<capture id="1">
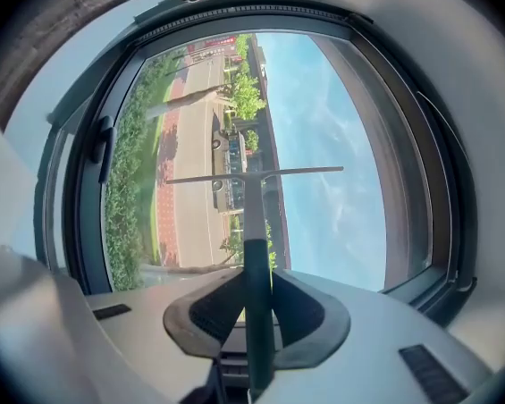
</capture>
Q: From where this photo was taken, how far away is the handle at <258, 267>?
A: ~3.9 inches
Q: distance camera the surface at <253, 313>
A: ~3.3 inches
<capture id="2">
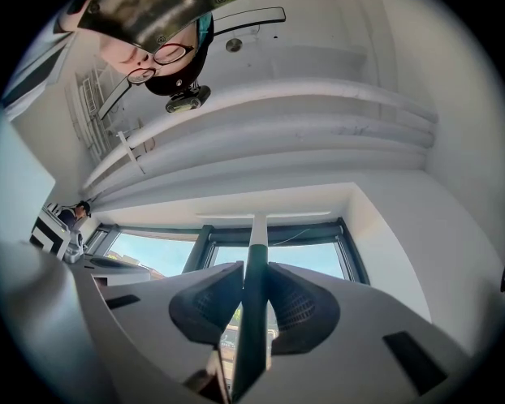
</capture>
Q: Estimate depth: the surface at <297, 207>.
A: ~25.3 inches
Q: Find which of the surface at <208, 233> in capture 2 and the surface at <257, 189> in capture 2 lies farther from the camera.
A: the surface at <208, 233> in capture 2
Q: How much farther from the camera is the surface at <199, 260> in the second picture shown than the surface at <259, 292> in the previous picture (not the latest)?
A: 21.2 inches
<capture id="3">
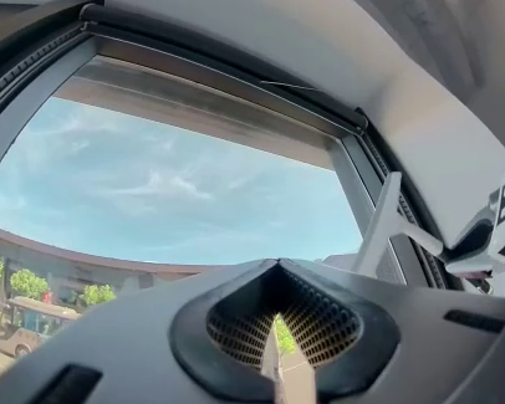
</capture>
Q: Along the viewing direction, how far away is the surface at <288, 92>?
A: ~15.2 inches
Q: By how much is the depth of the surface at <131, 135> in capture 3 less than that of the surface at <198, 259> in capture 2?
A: 8.8 inches
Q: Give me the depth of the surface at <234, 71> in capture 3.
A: ~12.9 inches
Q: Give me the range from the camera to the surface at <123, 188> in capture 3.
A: ~16.2 inches
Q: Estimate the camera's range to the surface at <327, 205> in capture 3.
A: ~25.8 inches
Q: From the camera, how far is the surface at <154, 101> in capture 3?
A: ~16.4 inches
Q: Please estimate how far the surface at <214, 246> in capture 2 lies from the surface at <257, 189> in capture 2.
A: ~18.0 inches
